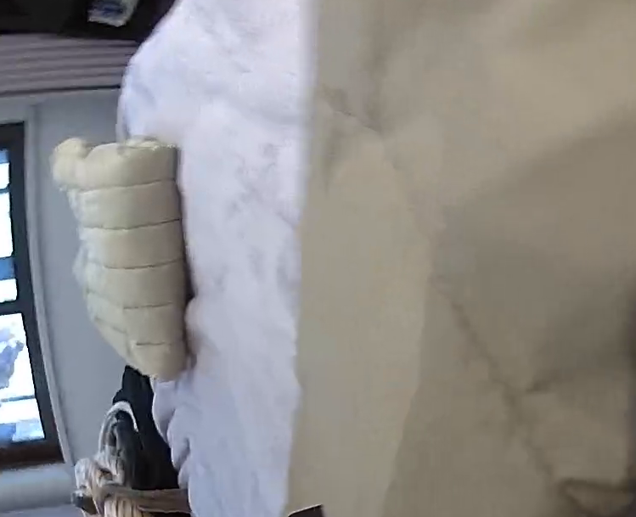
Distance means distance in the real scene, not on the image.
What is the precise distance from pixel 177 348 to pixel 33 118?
4.384 feet

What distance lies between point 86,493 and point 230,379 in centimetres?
81.0

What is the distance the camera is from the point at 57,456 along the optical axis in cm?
183.4

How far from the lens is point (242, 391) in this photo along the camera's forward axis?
381 millimetres

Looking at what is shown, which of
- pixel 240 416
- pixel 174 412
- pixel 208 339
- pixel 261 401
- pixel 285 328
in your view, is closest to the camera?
pixel 285 328

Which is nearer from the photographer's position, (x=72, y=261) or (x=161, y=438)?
(x=161, y=438)

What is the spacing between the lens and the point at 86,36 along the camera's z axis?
1.340 metres

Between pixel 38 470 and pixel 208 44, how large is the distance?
6.702 ft

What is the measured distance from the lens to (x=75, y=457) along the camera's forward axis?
1.804 m

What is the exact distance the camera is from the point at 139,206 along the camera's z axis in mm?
528

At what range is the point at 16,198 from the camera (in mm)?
1604

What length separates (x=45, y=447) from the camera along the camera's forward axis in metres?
1.811

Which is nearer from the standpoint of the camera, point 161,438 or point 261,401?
point 261,401

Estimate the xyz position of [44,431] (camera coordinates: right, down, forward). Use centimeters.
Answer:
(-112.7, 65.2, 182.0)

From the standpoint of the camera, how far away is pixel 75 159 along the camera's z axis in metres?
0.559

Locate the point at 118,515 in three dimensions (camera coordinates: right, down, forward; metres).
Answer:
(-0.387, 0.463, 0.838)

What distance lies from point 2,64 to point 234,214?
1.440m

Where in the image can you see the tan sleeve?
(553,182)
